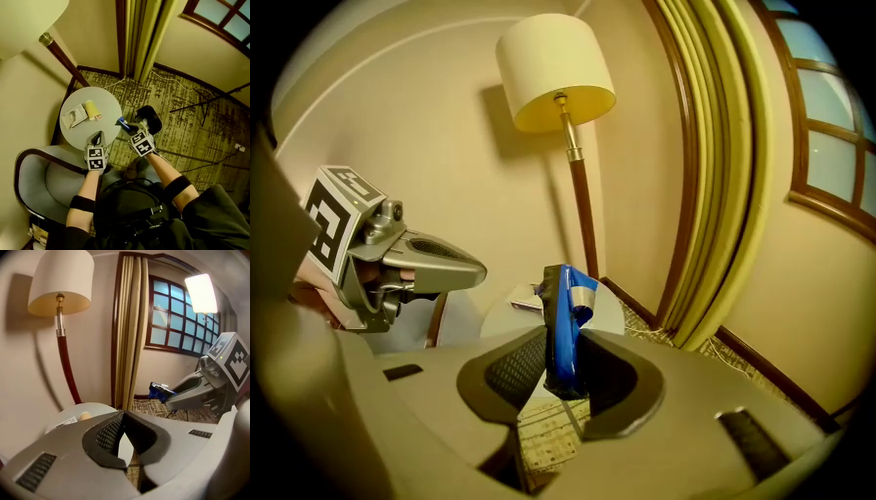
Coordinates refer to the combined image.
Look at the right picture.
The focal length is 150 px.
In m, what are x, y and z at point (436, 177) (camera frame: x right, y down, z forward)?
(-0.631, -0.369, 0.543)

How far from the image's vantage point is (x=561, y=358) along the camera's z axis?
8.2cm

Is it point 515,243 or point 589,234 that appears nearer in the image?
point 589,234

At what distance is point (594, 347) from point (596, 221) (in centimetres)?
101.1

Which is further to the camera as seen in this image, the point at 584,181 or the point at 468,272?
the point at 584,181

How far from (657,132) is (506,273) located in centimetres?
109.2

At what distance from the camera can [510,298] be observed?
553 mm

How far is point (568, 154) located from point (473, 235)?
0.63 metres

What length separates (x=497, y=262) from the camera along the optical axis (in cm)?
85.3

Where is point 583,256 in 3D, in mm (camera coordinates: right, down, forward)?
(148, 33, 1106)

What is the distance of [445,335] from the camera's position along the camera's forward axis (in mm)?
368

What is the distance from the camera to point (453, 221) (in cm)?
66.2

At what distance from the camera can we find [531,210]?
0.82 m

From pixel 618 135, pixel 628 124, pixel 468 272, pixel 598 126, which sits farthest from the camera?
pixel 598 126

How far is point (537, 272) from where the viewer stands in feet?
3.29

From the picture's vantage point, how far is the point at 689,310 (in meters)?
0.61

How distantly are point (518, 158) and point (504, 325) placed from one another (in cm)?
77.4
